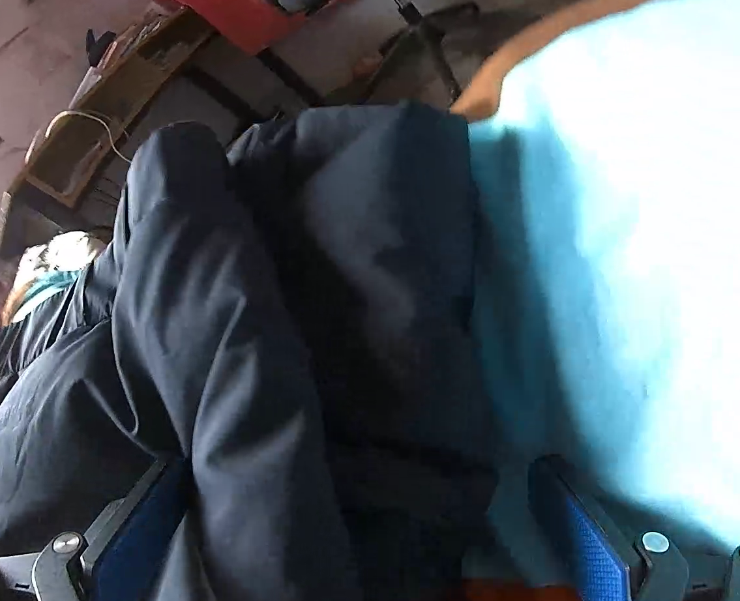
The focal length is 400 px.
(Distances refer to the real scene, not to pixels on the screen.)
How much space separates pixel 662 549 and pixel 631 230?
0.075 meters

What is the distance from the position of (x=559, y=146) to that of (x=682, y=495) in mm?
101

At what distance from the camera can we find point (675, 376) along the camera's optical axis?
0.232 ft

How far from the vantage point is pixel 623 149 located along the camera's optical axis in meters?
0.089

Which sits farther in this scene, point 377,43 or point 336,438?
point 377,43

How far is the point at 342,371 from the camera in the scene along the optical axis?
101 mm

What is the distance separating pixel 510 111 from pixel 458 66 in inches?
45.94

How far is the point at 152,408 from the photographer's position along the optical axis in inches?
3.99

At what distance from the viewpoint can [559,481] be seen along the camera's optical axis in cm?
8.5

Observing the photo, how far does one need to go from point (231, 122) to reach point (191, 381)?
1779 millimetres

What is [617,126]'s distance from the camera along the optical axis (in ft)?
0.301

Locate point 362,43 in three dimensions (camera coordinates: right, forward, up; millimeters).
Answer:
(-24, 1325, 1000)

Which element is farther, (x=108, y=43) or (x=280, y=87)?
(x=280, y=87)

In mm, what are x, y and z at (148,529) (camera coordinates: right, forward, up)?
(-52, 71, -52)

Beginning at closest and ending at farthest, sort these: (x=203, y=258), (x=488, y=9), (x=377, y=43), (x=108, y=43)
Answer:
1. (x=203, y=258)
2. (x=108, y=43)
3. (x=488, y=9)
4. (x=377, y=43)

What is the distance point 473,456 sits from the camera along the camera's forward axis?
94mm

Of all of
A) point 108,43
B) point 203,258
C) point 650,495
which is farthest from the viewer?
point 108,43

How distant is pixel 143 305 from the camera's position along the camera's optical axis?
0.329 ft

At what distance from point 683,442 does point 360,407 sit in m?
0.079

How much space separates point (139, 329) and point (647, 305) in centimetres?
13.4

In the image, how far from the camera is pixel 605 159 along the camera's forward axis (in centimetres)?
9.3

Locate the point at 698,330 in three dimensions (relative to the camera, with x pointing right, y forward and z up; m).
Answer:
(0.074, 0.068, -0.004)
